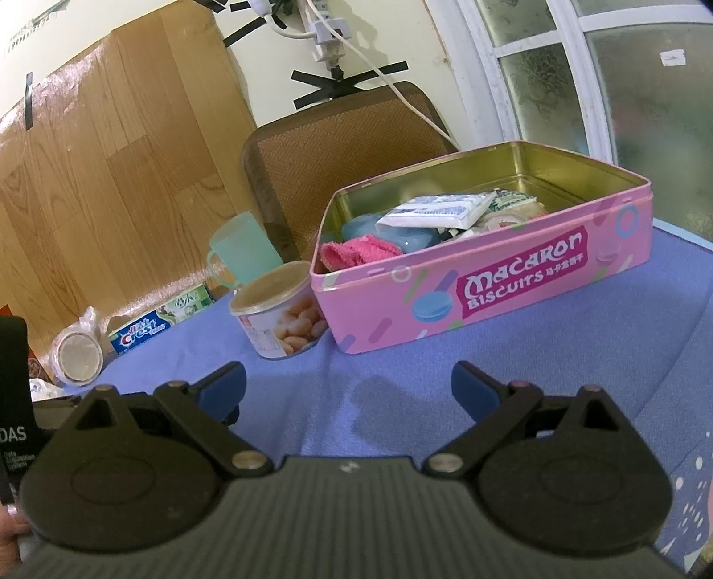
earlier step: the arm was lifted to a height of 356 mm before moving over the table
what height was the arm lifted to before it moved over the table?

356 mm

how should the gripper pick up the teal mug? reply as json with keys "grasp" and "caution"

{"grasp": "close gently on the handle or across the rim", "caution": "keep it upright and avoid knocking the things next to it"}

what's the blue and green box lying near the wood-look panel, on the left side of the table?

it's a box of crest toothpaste.

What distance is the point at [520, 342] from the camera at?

About 19.7 cm

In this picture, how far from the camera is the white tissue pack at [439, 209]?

About 29.6 cm

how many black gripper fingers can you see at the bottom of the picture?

there are two gripper fingers.

